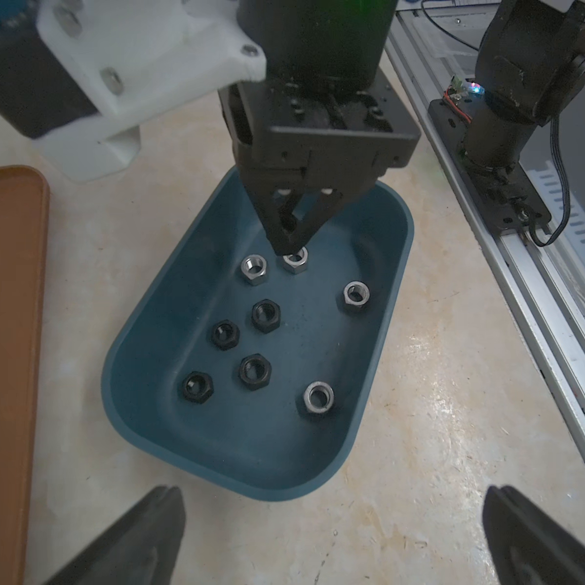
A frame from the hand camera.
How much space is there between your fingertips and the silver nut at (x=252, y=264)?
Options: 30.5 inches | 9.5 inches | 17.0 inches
9.5 inches
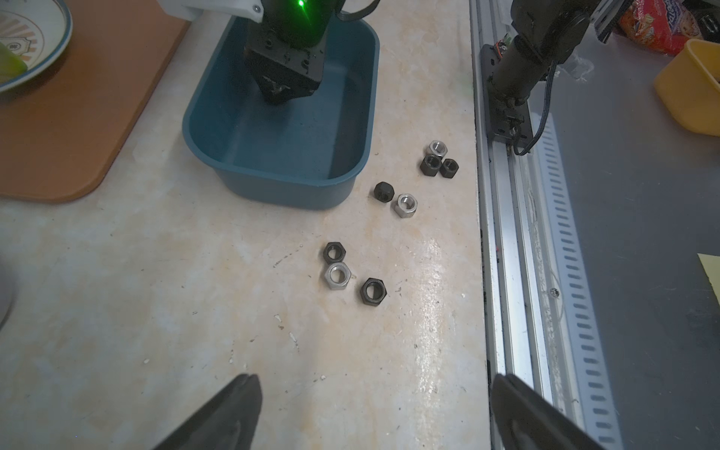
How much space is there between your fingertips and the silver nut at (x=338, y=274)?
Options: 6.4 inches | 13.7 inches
6.4 inches
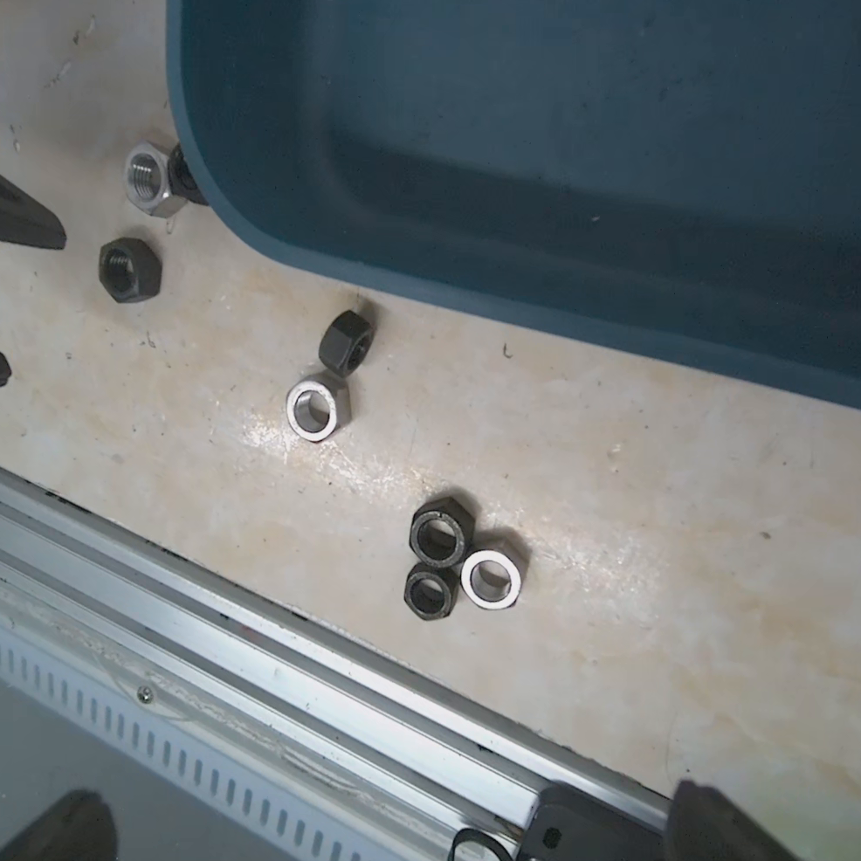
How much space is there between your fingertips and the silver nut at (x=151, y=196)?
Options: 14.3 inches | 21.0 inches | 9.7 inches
9.7 inches
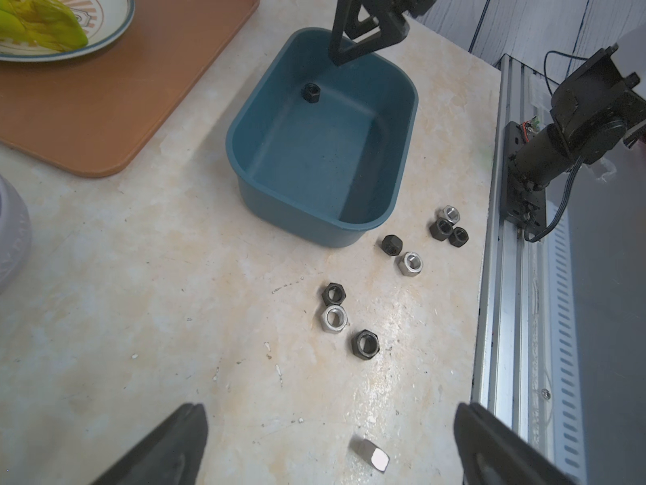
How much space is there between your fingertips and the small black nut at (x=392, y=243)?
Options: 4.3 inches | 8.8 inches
8.8 inches
